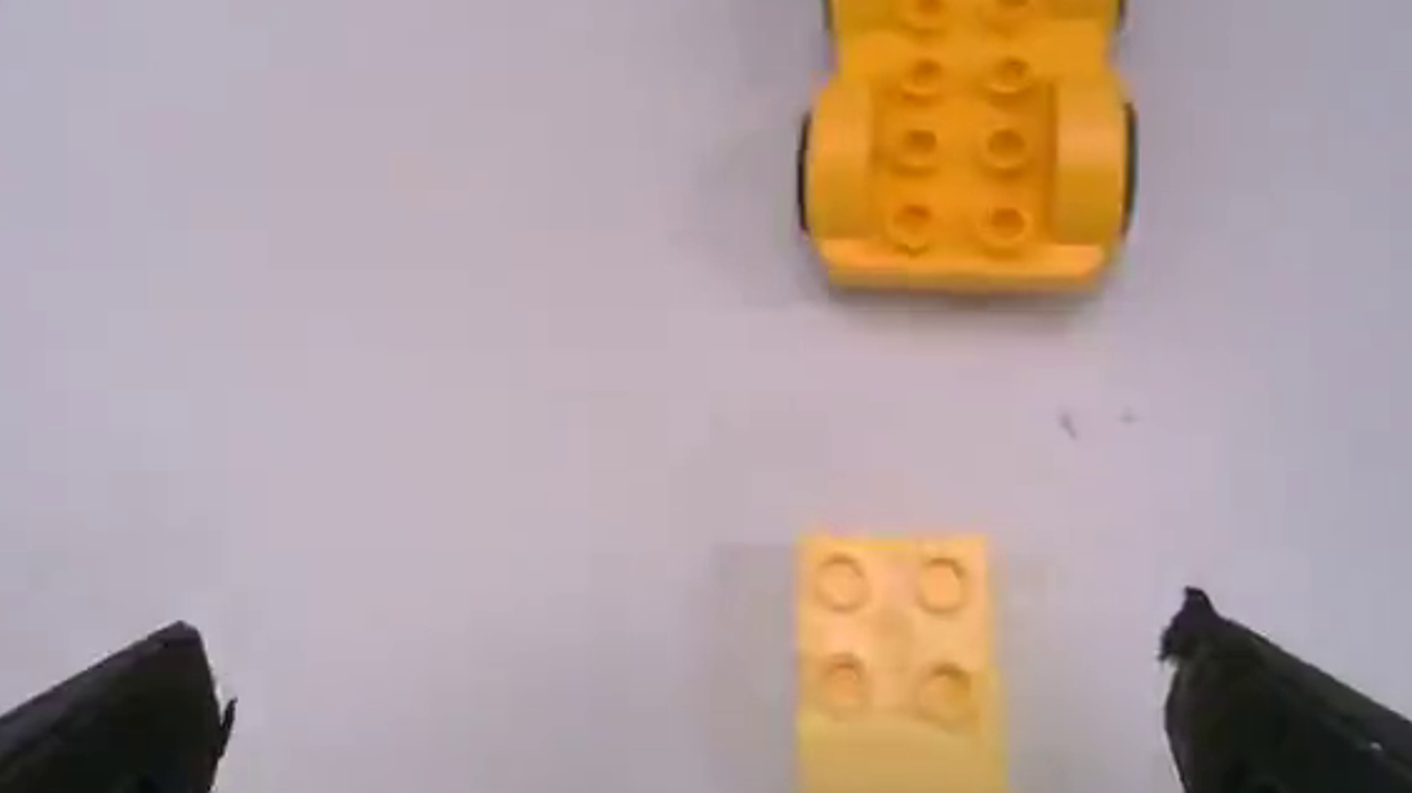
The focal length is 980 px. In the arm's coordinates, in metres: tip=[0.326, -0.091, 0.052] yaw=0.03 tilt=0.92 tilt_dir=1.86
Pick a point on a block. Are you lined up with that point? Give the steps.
Block: pixel (900, 689)
Where the gripper would land, going straight down: (837, 703)
Error right in the picture ≈ 0.010 m
Error up in the picture ≈ 0.002 m
Picture right, in the arm's axes = (cos(yaw), sin(yaw)) = (cos(0.03), sin(0.03)) = (1.000, 0.030)
Picture up, in the arm's axes = (-sin(yaw), cos(yaw)) = (-0.030, 1.000)
Move = error right · picture right + error up · picture up = 0.010 · (1.000, 0.030) + 0.002 · (-0.030, 1.000) = (0.010, 0.002) m
New position = tip + move = (0.326, -0.091) + (0.010, 0.002) = (0.336, -0.089) m
Length of the move = √(0.010² + 0.002²) = 0.010 m
Lined up (within 0.02 m)? 0.010 < 0.02, so yes
